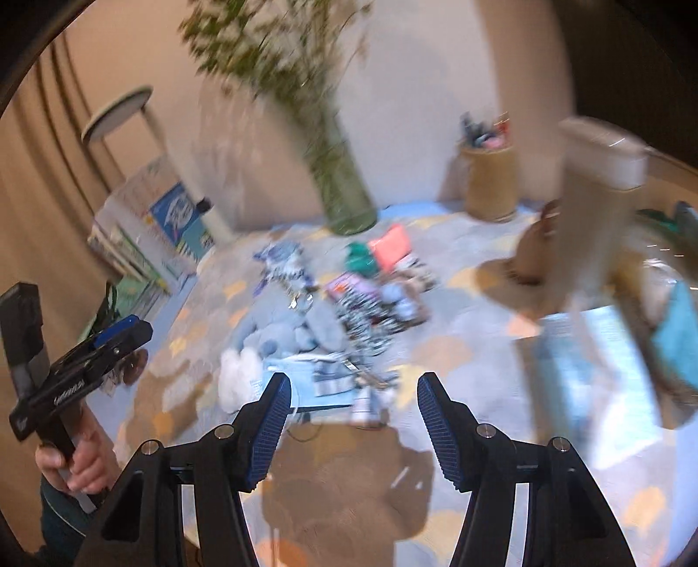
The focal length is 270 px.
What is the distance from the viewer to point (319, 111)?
0.311 meters

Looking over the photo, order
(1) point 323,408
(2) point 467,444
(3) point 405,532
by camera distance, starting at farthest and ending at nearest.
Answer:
(1) point 323,408 > (3) point 405,532 > (2) point 467,444

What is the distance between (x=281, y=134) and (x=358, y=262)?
30.9 centimetres

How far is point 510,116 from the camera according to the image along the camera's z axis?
11.13 inches

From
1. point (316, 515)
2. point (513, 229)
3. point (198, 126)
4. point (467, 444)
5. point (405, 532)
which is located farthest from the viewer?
point (198, 126)

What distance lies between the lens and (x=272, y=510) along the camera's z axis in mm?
188

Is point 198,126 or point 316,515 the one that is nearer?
point 316,515

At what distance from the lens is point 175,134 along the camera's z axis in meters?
0.423

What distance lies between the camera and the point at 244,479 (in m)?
0.060

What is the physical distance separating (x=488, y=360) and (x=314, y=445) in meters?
0.180

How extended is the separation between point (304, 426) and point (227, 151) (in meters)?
0.542

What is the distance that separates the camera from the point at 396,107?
333 millimetres

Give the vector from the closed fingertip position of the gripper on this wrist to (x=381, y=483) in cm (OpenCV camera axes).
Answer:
(2.3, 10.6, 5.6)

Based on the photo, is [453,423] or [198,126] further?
[198,126]

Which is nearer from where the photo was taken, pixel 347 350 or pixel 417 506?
pixel 417 506

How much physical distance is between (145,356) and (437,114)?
0.680 meters

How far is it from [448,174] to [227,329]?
1.457 ft

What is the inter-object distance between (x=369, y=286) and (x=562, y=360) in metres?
0.226

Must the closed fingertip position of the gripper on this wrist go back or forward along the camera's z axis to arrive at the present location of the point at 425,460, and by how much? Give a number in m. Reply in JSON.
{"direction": "forward", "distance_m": 0.059}

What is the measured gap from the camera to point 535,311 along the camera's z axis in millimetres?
237

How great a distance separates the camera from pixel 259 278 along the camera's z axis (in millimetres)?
442

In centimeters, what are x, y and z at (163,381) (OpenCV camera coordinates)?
(-30.6, 11.8, 34.7)

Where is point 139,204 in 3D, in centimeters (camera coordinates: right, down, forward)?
(-47.1, -23.1, 42.5)

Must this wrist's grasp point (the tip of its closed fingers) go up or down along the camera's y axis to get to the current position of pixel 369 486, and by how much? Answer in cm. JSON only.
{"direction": "down", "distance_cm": 11.0}

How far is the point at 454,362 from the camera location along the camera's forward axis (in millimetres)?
237

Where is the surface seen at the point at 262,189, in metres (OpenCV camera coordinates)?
(-0.193, -0.258, 0.520)

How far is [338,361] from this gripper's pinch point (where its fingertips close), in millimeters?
123
